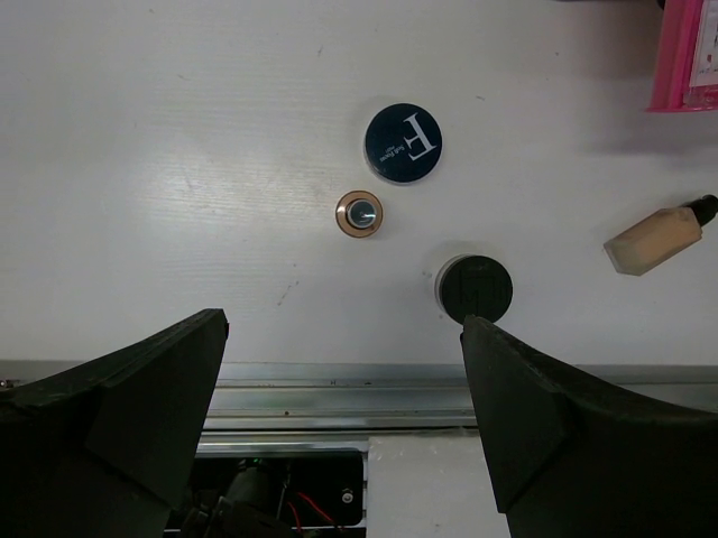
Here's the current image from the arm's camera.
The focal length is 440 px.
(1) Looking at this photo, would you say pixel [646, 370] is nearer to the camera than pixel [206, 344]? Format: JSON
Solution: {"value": false}
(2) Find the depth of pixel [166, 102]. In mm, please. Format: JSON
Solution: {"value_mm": 367}
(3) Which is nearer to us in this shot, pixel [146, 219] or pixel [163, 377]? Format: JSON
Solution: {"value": "pixel [163, 377]"}
